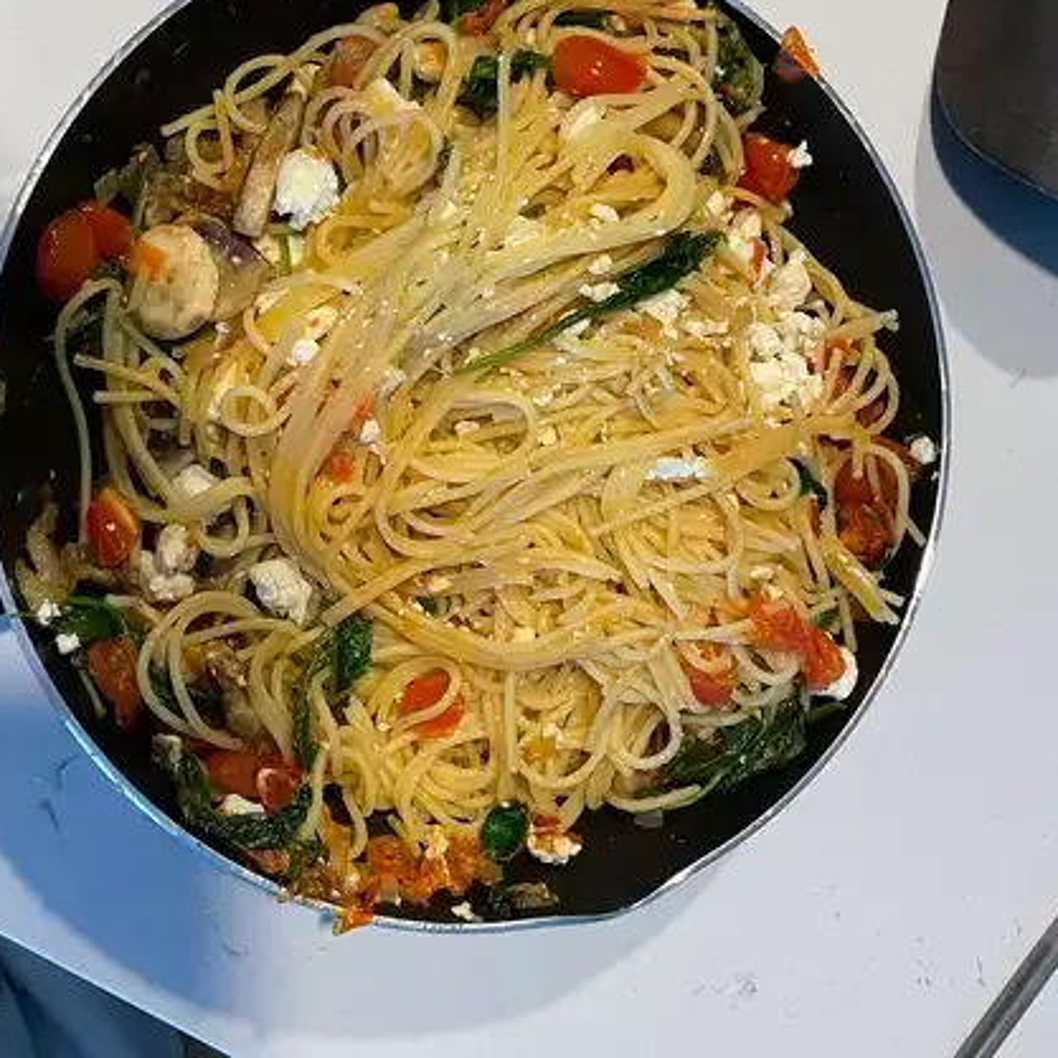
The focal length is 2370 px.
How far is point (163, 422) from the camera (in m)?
0.638
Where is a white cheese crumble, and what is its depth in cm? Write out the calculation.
Location: (305, 189)
Opposite edges: (298, 232), (313, 148)
Size in pixels = √((313 − 298)² + (232 − 148)²) = 85 px
True size ≈ 2.3 cm
Distance = focal length × true size / size in pixels = 2370 × 2.3 / 85 = 64.1 cm
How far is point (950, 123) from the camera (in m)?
0.719
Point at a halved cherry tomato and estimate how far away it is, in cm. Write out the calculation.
Location: (594, 67)
Opposite edges: (554, 59), (645, 74)
Size in pixels = √((645 − 554)² + (74 − 59)²) = 92 px
True size ≈ 2.5 cm
Distance = focal length × true size / size in pixels = 2370 × 2.5 / 92 = 64.4 cm
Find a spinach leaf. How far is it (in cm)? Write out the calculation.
Location: (625, 295)
Opposite edges: (460, 371), (719, 237)
Size in pixels = √((719 − 460)² + (371 − 237)²) = 292 px
True size ≈ 7.9 cm
Distance = focal length × true size / size in pixels = 2370 × 7.9 / 292 = 64.1 cm
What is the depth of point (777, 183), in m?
0.669
